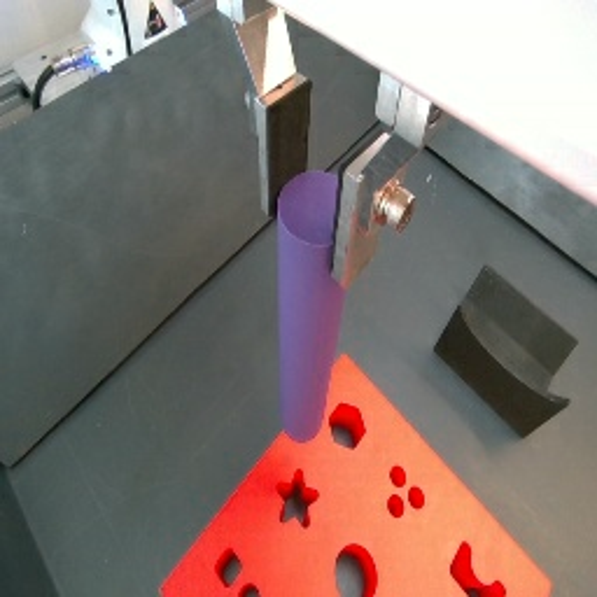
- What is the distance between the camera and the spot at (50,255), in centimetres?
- Around 37cm.
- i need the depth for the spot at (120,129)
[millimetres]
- Around 391mm.
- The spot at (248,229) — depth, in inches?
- Around 19in.
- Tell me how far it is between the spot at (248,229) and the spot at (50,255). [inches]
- Around 9in.
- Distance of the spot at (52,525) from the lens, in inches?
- Around 14in.
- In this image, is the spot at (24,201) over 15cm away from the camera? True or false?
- True.
